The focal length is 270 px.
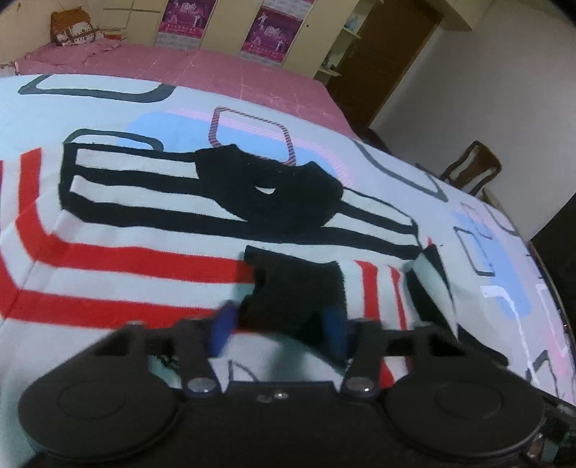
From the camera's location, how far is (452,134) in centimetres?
203.7

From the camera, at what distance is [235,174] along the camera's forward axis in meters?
0.228

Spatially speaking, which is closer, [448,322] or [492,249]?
[448,322]

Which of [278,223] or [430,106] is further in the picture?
[430,106]

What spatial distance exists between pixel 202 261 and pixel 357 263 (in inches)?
4.93

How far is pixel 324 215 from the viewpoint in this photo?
24.7 centimetres

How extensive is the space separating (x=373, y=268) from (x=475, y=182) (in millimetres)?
2261

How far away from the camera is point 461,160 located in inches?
75.51

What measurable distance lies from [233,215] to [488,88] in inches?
109.27

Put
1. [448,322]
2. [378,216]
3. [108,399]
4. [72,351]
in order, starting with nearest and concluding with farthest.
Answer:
[108,399], [72,351], [448,322], [378,216]

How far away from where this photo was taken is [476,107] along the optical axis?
176.5cm

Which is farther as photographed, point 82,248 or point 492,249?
point 492,249

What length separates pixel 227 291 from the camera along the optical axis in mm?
157

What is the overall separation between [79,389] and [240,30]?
237.6 centimetres

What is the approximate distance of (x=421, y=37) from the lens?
204.0 centimetres

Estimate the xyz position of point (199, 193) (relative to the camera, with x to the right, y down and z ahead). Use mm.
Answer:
(-67, -41, 197)

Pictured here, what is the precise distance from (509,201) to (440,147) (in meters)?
0.921

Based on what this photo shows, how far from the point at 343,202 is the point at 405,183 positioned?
223mm

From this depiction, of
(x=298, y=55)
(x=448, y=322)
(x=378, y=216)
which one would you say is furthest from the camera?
(x=298, y=55)

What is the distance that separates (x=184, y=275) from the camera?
0.492ft

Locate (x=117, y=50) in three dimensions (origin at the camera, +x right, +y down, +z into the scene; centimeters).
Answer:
(-97.8, -112.5, 98.9)

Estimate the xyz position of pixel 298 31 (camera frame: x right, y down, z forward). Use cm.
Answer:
(10.0, -179.1, 169.6)

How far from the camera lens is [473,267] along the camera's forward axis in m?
0.355
